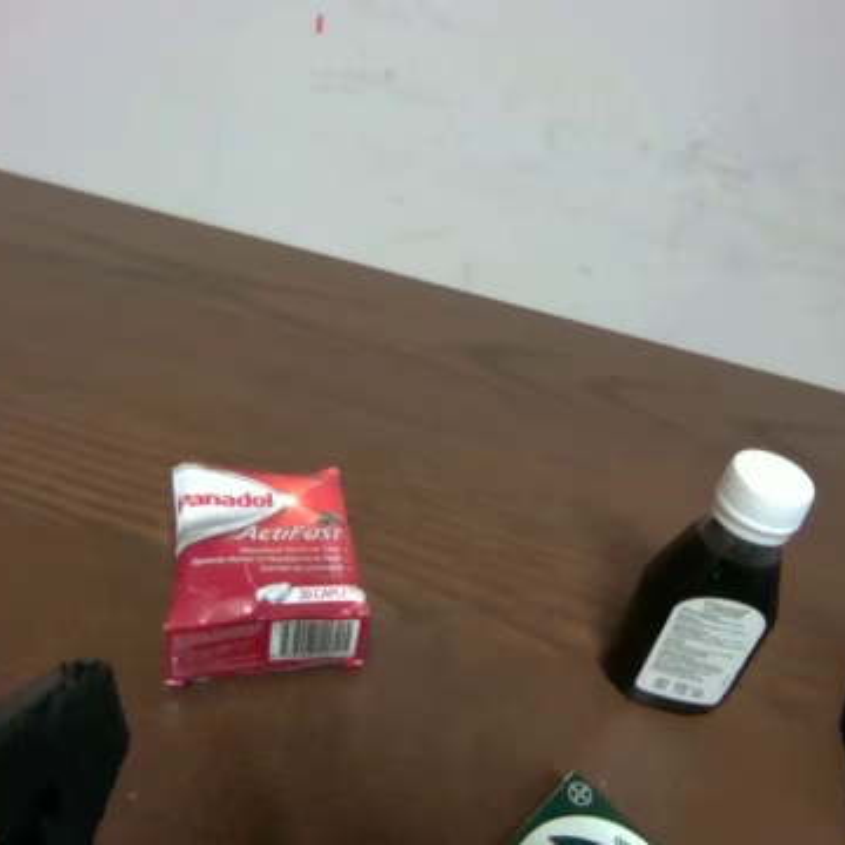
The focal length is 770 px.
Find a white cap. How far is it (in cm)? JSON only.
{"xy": [766, 491], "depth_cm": 25.5}
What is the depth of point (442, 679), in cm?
29.7
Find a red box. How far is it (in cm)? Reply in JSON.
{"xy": [268, 611], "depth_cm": 26.5}
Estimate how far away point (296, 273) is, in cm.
58.0
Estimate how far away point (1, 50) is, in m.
0.579
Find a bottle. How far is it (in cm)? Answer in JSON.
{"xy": [702, 611], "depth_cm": 27.6}
